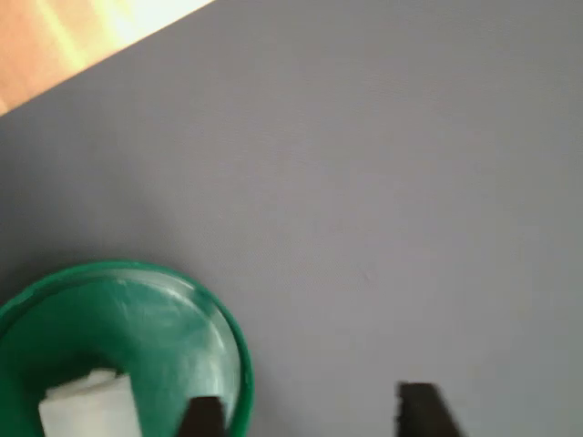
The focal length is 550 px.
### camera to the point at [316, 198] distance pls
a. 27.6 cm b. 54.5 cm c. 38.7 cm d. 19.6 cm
d

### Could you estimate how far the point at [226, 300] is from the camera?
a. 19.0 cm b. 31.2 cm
a

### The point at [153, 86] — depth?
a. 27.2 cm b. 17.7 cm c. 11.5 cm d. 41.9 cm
b

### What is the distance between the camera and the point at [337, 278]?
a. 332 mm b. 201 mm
b

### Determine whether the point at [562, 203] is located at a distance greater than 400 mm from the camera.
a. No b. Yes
a

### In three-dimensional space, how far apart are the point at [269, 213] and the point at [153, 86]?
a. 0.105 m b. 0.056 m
b

